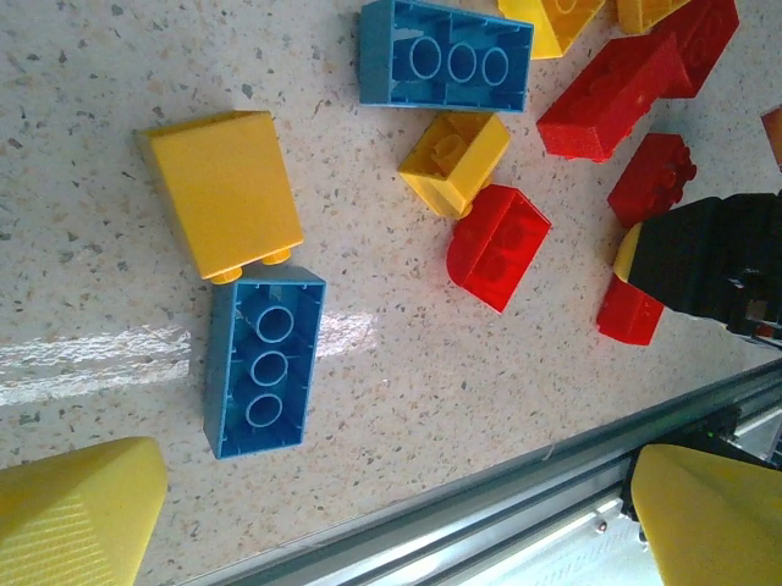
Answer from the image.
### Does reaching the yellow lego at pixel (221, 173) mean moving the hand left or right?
Left

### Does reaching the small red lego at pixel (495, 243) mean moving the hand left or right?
Right

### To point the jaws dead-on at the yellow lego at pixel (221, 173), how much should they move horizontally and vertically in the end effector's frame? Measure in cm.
Left 4.7 cm, then up 4.4 cm

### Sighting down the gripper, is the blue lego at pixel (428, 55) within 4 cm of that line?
No

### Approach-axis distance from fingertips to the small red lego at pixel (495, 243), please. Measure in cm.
12.5 cm

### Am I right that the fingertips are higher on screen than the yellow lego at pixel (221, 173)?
No

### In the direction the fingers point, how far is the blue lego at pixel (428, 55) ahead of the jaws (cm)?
11.1 cm

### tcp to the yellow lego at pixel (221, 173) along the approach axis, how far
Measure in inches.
2.2 in

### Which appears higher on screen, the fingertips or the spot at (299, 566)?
The fingertips

